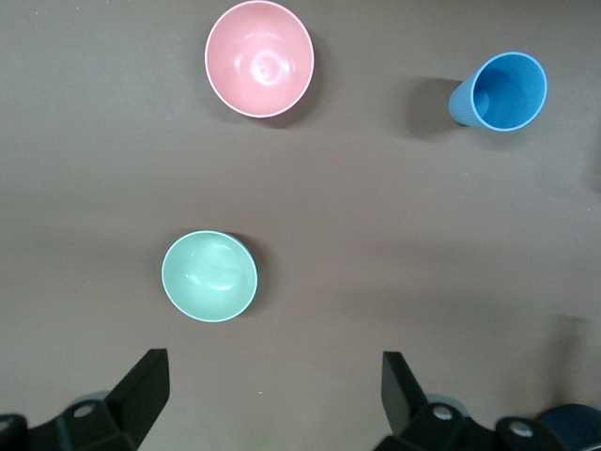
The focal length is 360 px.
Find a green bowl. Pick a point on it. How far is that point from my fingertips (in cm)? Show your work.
Where the fingertips would meet: pixel (278, 359), depth ~ 16.4 cm
Green bowl: pixel (209, 270), depth ~ 55.4 cm
Ahead = object depth - fingertip depth = 55.4 - 16.4 = 39.0 cm
Right of the fingertips ~ -13.1 cm
Down from the fingertips ~ 0.6 cm
Total distance = sqrt(ahead**2 + right**2 + down**2) = sqrt(39.0**2 + (-13.1)**2 + 0.6**2) = 41.1 cm
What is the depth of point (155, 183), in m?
0.536
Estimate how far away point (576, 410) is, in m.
0.568
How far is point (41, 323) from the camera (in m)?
0.590
